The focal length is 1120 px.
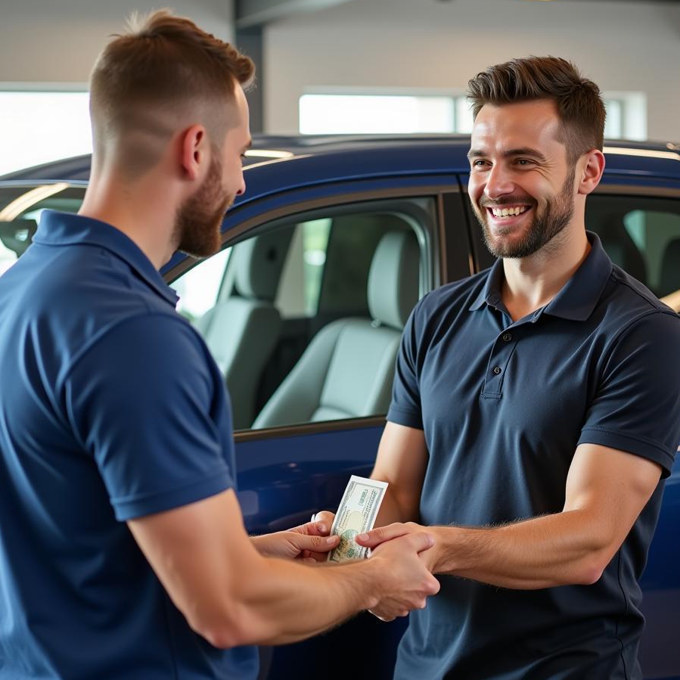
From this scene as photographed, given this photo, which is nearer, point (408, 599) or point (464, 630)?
point (408, 599)

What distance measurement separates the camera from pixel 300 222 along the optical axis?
8.04 feet

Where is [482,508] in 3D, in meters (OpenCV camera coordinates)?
(0.25, 0.30, 2.00)

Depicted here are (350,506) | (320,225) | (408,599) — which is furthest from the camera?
(320,225)

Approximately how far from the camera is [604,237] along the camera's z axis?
3040 mm

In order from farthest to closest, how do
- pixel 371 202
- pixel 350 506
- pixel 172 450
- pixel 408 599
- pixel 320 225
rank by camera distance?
pixel 320 225 > pixel 371 202 > pixel 350 506 > pixel 408 599 > pixel 172 450

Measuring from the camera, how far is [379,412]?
2835 millimetres

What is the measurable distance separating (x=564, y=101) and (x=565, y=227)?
0.79ft

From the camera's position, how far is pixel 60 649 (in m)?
1.32

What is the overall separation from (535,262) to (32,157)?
9118mm

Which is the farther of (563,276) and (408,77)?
(408,77)

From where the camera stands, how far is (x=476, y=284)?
7.32 feet

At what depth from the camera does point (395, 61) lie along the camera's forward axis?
36.8ft

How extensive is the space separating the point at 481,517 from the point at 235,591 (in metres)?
0.80

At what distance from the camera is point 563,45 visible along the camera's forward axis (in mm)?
11898

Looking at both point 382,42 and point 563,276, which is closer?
point 563,276

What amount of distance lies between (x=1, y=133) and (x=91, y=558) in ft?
31.5

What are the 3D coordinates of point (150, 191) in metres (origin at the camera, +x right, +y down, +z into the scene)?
(-0.24, -0.19, 1.41)

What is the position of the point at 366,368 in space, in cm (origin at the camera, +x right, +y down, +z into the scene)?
(7, 8, 313)

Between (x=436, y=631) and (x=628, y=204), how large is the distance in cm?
123

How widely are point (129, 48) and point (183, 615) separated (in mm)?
706

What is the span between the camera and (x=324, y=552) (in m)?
1.94

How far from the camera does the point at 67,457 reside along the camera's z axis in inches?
50.5
